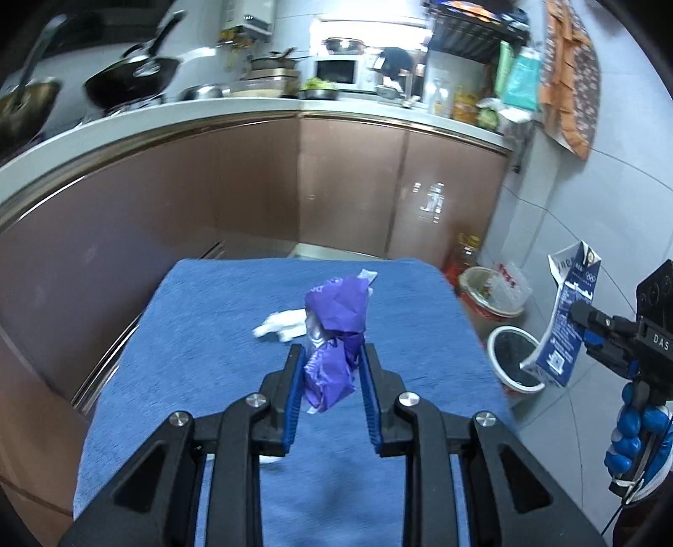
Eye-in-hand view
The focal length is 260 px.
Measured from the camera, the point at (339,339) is 11.7 cm away.
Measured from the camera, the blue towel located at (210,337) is 36.6 cm away.
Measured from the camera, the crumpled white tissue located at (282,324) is 37.1 cm away.
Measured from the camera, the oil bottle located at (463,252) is 104.6 cm away.
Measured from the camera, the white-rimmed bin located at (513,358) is 72.4 cm away.
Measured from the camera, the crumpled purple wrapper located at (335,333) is 11.9 cm away.
